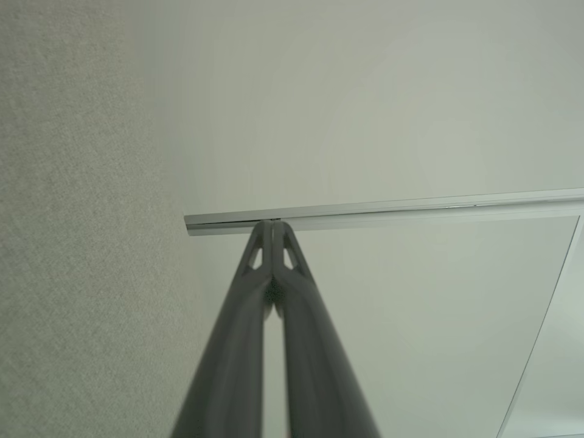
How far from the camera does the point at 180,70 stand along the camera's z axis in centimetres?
60.5

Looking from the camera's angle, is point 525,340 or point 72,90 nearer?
point 72,90

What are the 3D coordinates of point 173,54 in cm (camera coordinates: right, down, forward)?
(-24.6, -34.3, 59.3)

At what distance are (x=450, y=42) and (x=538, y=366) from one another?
96.9 cm

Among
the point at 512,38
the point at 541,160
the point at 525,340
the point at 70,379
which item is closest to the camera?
the point at 70,379

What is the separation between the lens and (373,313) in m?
0.879

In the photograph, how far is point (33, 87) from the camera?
6.94 inches

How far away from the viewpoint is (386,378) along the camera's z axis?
39.00 inches

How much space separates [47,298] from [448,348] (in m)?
1.030

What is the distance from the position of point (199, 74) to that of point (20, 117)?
50.7cm

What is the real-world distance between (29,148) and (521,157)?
85.9cm

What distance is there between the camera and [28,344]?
0.162 m

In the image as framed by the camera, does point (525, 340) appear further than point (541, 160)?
Yes

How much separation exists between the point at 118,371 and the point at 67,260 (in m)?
0.106

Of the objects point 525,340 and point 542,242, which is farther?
point 525,340

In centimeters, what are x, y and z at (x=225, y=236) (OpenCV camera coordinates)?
(-16.9, 4.4, 75.1)

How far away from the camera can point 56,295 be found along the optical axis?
0.184 meters

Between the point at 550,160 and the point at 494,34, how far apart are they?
1.049ft

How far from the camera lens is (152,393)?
0.284m

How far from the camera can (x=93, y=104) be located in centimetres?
23.4

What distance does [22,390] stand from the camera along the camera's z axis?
157 mm

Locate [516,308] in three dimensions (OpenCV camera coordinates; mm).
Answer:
(628, 251, 847)

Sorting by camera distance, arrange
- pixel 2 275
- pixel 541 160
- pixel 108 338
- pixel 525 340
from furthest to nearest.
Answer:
pixel 525 340 > pixel 541 160 > pixel 108 338 > pixel 2 275
